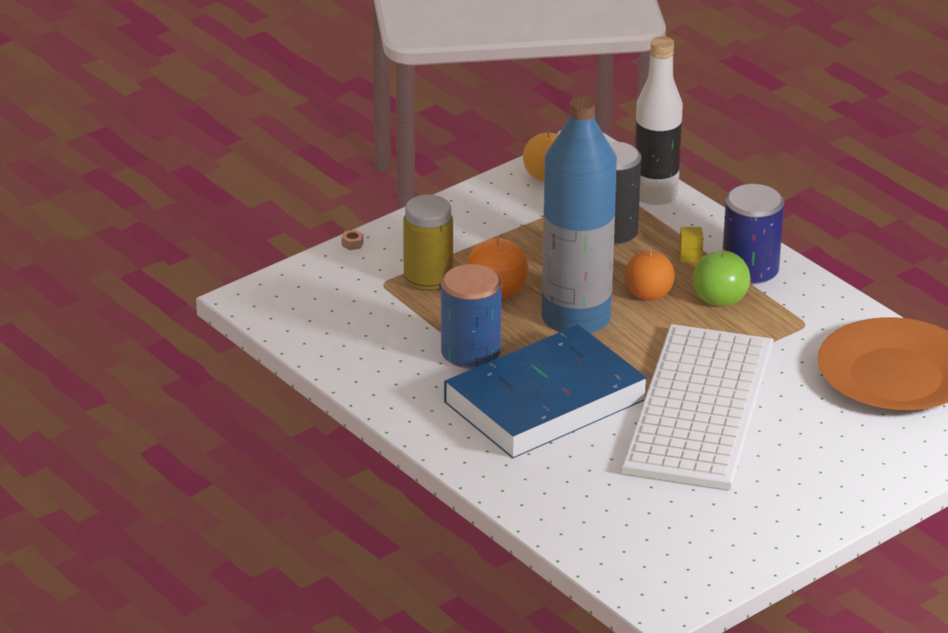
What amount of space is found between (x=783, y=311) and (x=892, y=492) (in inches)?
15.08

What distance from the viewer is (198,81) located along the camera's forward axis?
583.8 centimetres

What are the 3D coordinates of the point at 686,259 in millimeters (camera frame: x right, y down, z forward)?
(275, -74, 4227)

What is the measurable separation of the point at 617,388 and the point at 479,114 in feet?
6.118

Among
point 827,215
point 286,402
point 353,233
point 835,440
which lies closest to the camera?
point 835,440

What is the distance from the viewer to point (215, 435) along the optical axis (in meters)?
4.975

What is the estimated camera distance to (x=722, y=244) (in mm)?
4264

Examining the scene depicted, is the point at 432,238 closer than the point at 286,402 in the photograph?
Yes

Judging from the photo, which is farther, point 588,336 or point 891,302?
point 891,302

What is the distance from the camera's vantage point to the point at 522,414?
3900 millimetres

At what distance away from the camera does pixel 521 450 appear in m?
3.889

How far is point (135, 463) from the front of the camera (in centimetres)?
491.6

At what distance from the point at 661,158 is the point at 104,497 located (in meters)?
1.074

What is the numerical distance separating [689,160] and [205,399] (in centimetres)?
105.1

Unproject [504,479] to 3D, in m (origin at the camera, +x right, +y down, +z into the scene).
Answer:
(0.036, 0.192, 3.851)

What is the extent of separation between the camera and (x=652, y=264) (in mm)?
4124

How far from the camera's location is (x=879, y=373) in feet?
13.205
